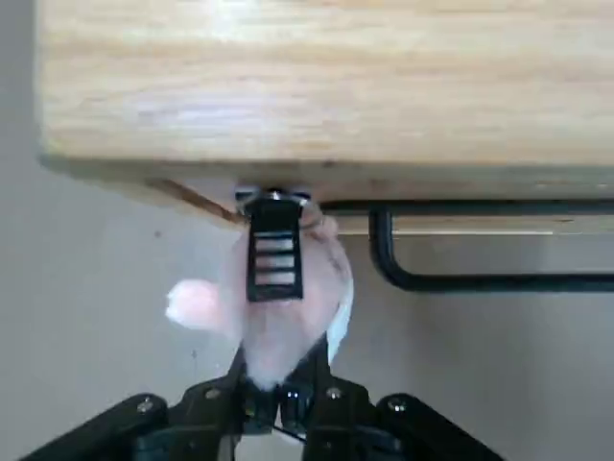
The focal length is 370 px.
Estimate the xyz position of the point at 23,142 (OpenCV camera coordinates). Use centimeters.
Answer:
(-29.7, -9.5, 38.2)

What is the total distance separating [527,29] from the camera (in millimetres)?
63

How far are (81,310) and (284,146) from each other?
0.402 metres

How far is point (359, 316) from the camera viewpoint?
1.279 feet

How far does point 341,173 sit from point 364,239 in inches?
12.83

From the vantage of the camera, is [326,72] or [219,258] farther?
[219,258]

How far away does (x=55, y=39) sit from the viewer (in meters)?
0.059

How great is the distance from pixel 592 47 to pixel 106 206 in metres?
0.411

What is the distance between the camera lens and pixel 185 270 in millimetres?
383

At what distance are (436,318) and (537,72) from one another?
363mm

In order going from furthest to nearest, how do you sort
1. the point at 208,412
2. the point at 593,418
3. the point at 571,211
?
the point at 593,418 → the point at 571,211 → the point at 208,412

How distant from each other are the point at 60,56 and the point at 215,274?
33.7 centimetres

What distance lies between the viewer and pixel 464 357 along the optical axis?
39.3 centimetres

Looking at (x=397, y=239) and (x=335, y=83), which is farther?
(x=397, y=239)

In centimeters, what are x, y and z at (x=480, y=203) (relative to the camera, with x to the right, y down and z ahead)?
(6.2, -1.1, 13.5)

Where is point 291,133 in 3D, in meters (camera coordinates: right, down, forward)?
(-0.003, -0.016, 0.061)

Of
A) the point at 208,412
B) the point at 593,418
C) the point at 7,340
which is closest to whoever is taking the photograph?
the point at 208,412

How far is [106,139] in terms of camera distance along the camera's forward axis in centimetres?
5.9

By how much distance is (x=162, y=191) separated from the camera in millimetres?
95

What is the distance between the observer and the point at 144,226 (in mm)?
383

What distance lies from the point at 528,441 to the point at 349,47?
47.3 centimetres

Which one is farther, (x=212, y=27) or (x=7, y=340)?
(x=7, y=340)

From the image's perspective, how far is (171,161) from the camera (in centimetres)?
6.0
